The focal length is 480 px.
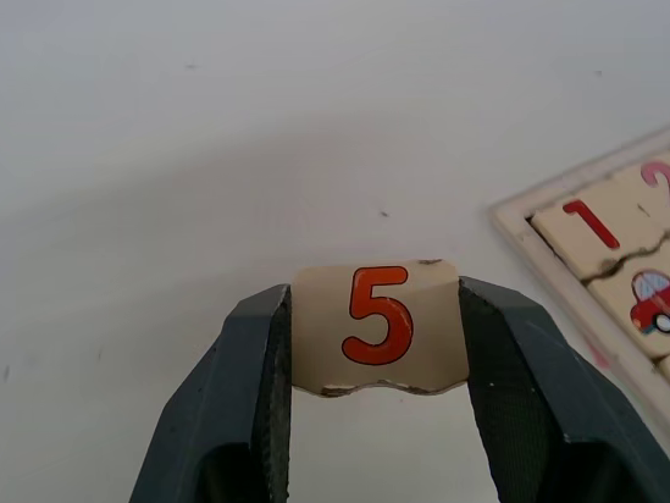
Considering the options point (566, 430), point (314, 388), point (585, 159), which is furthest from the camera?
point (585, 159)

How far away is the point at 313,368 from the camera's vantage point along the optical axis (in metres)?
0.094

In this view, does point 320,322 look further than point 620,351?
No

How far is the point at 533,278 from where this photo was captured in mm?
151

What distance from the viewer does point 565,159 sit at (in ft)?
0.580

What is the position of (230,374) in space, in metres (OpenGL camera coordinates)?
(-0.015, -0.017, -0.067)

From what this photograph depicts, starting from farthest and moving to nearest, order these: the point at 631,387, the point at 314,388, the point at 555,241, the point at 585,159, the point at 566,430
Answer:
the point at 585,159 → the point at 555,241 → the point at 631,387 → the point at 314,388 → the point at 566,430

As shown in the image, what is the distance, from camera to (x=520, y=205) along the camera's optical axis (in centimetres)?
16.5

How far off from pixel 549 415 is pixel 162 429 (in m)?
0.050

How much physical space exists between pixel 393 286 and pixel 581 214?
0.317 ft

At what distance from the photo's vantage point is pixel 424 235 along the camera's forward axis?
0.158 metres

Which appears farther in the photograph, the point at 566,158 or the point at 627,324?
the point at 566,158

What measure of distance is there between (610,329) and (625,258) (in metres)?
0.026

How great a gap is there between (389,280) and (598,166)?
0.120 metres

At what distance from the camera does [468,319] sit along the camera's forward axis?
0.092 meters

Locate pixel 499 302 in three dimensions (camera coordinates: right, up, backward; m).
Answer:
(0.028, -0.008, -0.081)

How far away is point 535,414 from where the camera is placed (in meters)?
0.064

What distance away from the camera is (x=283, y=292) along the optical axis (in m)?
0.096

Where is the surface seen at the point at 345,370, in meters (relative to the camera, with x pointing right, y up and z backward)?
(0.002, -0.023, -0.093)

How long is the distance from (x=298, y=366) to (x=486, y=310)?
3.7cm

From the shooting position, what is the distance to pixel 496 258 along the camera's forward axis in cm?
15.5

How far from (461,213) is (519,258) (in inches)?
0.94
